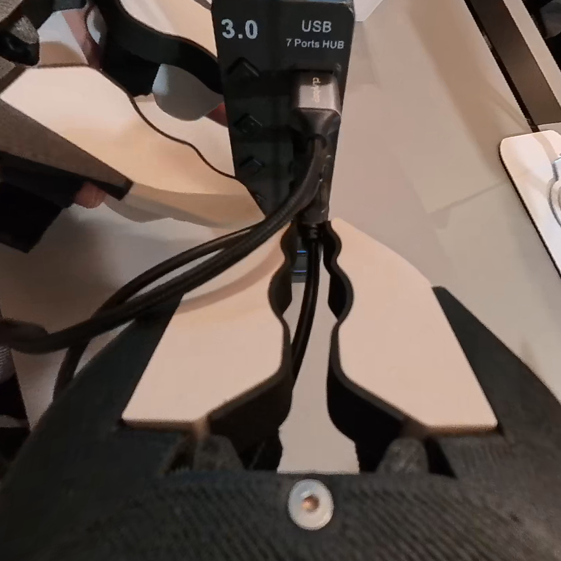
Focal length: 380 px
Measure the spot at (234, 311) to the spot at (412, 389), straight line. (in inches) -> Just about 1.7in.
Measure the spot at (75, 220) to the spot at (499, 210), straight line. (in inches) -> Just about 15.5in.
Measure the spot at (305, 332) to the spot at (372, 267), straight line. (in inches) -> Just about 1.8in.
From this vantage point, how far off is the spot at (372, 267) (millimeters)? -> About 102mm from the camera.
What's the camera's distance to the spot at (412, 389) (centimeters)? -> It's 7.1cm away.
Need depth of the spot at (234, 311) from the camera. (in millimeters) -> I'd say 90mm.
